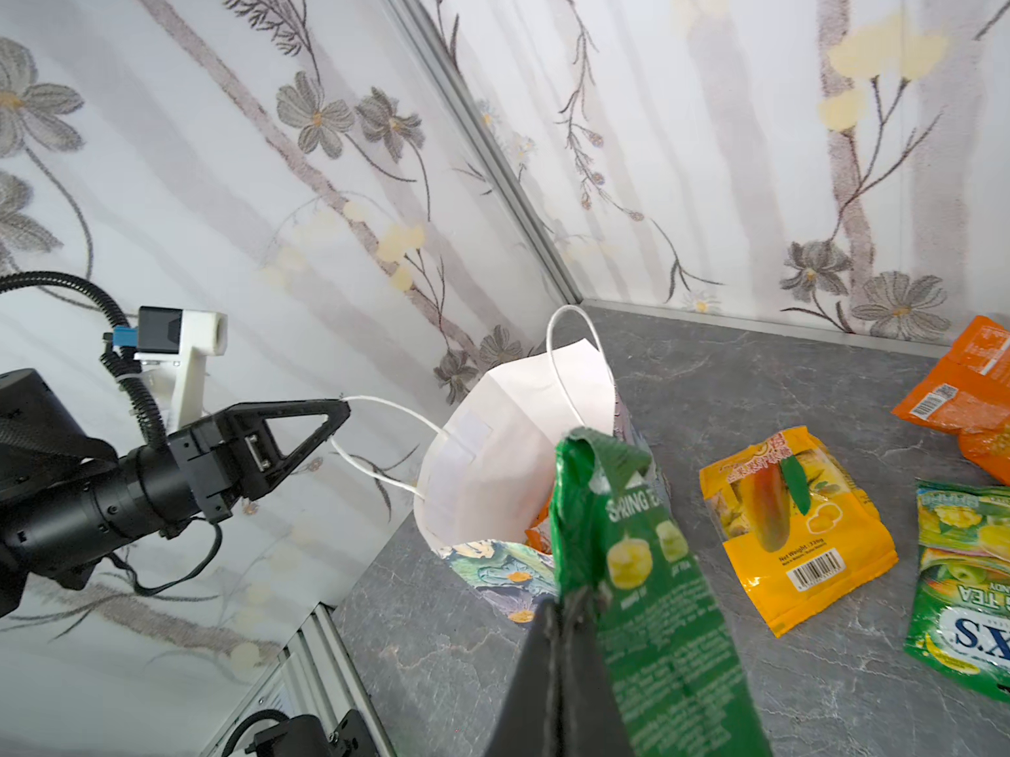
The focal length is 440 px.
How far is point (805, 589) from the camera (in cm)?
40.2
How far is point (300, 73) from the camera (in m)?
0.607
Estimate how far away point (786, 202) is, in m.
0.549
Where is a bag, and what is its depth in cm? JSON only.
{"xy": [488, 467], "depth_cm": 46.2}
